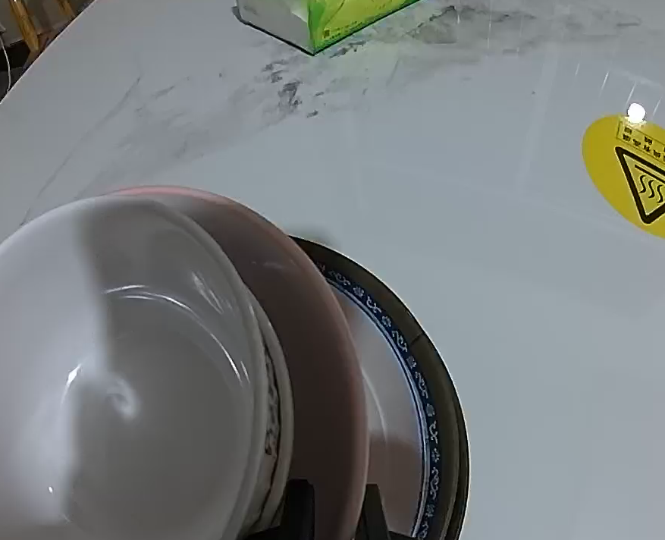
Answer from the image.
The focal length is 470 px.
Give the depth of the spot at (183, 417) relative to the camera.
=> 13.6 cm
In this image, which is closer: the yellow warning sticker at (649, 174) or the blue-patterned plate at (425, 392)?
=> the blue-patterned plate
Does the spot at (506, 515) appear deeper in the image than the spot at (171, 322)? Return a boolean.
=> true
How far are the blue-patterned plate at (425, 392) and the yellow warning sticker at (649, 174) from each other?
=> 20.4 cm
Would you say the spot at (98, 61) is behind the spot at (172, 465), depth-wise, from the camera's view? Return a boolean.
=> true
